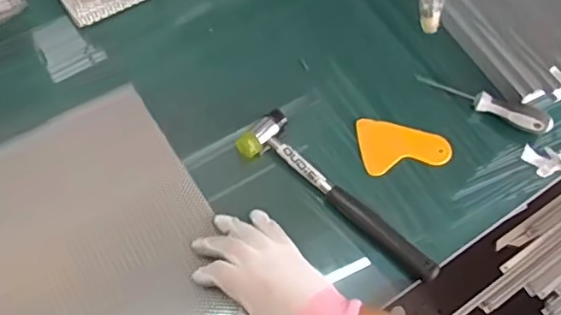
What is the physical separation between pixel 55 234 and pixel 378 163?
42.0 centimetres

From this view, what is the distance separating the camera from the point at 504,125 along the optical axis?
65.5 cm

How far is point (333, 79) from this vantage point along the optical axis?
0.98 m

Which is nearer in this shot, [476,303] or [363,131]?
[363,131]

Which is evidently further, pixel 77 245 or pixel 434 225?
pixel 434 225

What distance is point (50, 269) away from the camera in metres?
0.72

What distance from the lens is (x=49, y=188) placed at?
2.375 ft

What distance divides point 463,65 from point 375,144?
0.19m

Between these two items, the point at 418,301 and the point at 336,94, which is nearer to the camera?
the point at 336,94

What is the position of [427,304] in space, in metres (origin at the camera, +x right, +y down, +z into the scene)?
(0.322, 0.322, 1.246)

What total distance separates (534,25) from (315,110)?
61.3 centimetres

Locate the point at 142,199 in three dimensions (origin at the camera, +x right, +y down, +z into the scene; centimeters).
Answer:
(-18.6, 5.7, 76.5)

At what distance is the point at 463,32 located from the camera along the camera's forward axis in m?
0.70

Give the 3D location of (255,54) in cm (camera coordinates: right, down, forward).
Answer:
(-4.4, -18.1, 99.4)

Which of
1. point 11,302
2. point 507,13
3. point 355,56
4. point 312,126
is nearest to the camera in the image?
point 507,13

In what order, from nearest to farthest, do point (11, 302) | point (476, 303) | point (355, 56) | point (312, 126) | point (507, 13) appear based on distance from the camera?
point (507, 13) < point (11, 302) < point (476, 303) < point (355, 56) < point (312, 126)

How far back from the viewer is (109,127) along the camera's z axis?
2.429 ft

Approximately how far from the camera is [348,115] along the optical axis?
3.266 ft

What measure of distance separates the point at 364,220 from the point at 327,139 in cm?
61.6

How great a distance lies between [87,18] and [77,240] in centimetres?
28.4

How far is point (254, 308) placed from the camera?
19.70 inches

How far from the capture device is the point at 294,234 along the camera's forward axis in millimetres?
1216

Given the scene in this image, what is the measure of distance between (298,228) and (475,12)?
66.0 cm
